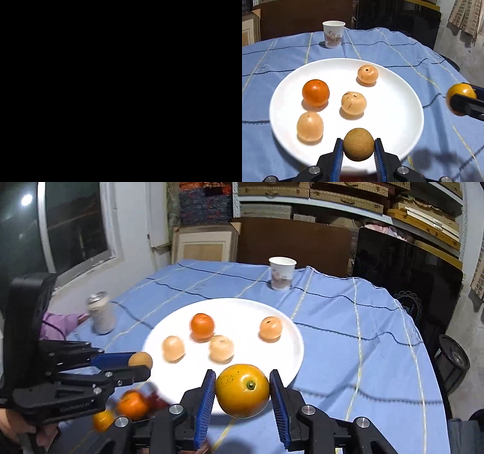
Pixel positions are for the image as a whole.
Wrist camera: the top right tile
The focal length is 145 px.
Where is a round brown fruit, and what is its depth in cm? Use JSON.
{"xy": [358, 144], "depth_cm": 10.9}
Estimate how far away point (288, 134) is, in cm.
18.5
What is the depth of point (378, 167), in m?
0.10
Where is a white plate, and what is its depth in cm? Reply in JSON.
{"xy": [407, 102], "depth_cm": 26.2}
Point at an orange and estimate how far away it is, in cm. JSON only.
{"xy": [316, 93], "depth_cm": 22.0}
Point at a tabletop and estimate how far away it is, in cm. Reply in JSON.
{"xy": [442, 69], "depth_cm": 42.5}
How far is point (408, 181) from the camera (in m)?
0.07
